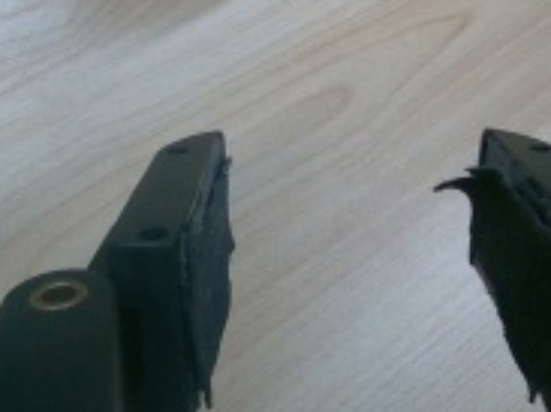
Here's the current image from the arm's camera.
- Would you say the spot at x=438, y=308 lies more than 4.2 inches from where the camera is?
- yes
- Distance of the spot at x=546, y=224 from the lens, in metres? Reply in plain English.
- The range from the camera to the spot at x=546, y=224 is 0.087 metres.
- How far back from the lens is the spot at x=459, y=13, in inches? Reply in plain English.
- The estimated depth of the spot at x=459, y=13 from the camera is 8.0 inches.
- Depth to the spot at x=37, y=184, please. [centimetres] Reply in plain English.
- From the viewpoint of this photo, the spot at x=37, y=184 is 17.3 centimetres away.
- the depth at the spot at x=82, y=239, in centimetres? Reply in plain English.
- Seen from the camera, the spot at x=82, y=239 lies at a depth of 17.3 centimetres.
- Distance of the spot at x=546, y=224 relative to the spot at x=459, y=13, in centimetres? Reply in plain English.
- In the real scene, the spot at x=459, y=13 and the spot at x=546, y=224 are separated by 13.4 centimetres, point to point.
